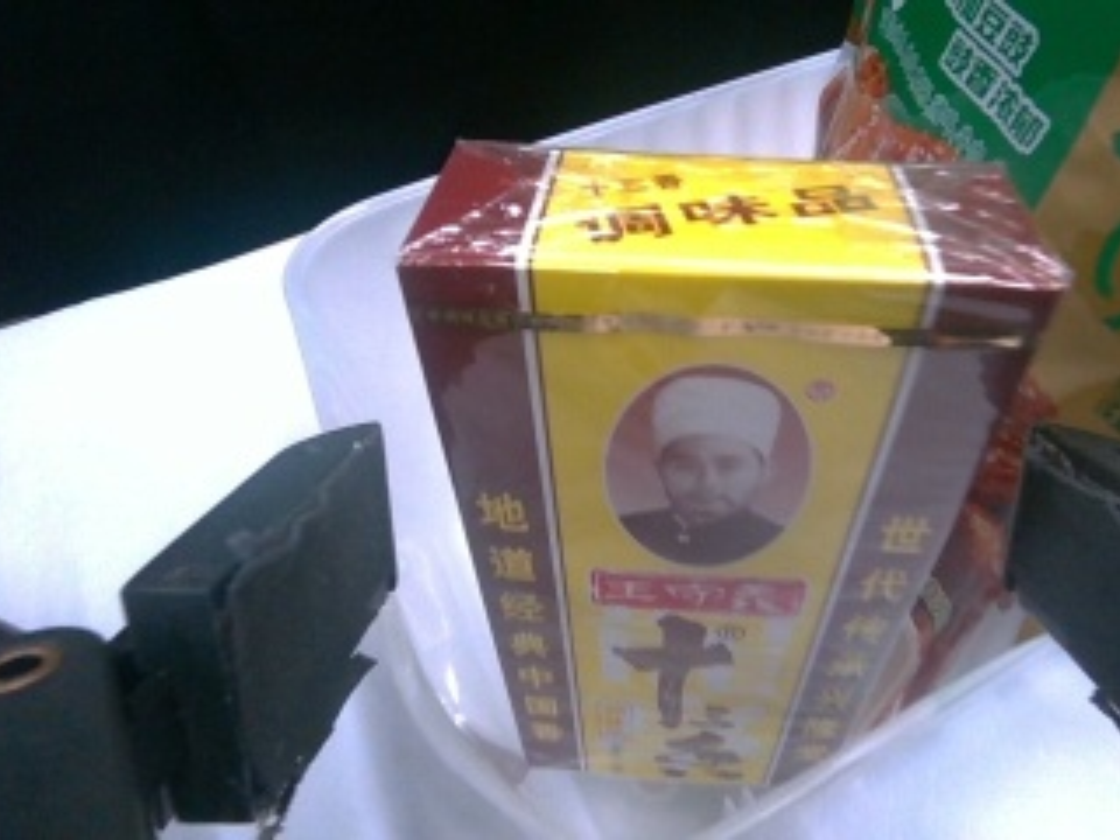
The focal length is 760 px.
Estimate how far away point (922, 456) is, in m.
0.070
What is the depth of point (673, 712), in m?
0.116
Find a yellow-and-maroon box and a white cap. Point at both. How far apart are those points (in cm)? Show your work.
Yellow-and-maroon box: pixel (726, 334), depth: about 6.2 cm
White cap: pixel (705, 404), depth: about 6.7 cm
Gap in the image plane: about 0.6 cm
Depth gap = 6.7 - 6.2 = 0.5 cm
Distance = sqrt(gap in the image plane^2 + depth gap^2) = sqrt(0.6^2 + 0.5^2) = 0.8 cm
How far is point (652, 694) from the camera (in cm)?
10.4
